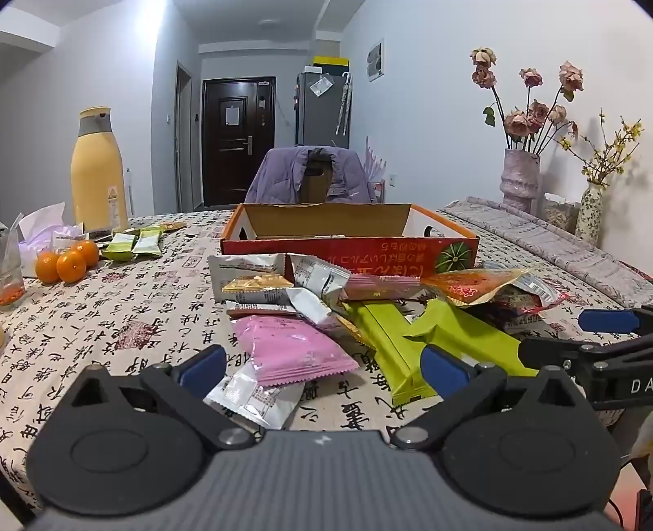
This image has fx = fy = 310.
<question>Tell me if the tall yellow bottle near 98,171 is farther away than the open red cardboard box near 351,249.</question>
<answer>Yes.</answer>
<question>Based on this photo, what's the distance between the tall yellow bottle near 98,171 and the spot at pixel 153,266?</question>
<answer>About 0.321m, straight-line.</answer>
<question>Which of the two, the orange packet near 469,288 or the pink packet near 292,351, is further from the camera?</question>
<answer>the orange packet</answer>
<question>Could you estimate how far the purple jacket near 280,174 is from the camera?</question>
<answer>Close to 1.352m.</answer>
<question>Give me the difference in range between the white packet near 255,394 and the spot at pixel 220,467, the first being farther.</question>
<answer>Close to 0.138m.</answer>
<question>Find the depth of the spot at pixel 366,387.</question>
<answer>Around 0.224m.</answer>
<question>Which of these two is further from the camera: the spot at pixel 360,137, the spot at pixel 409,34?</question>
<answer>I'd go with the spot at pixel 360,137.</answer>
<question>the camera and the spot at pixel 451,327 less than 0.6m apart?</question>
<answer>Yes.</answer>
